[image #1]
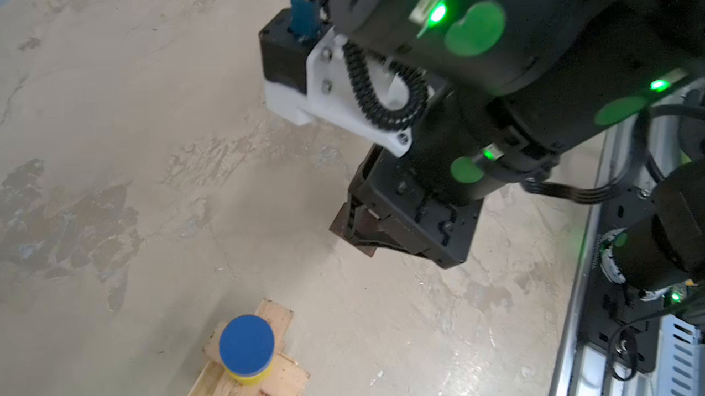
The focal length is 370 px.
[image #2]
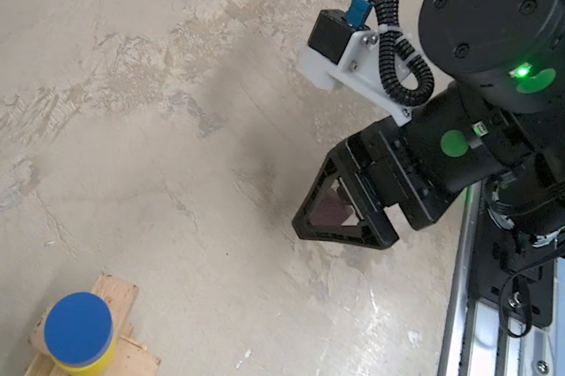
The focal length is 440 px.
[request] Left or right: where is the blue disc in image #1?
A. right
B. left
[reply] B
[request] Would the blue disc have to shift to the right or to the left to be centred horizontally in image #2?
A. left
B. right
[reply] B
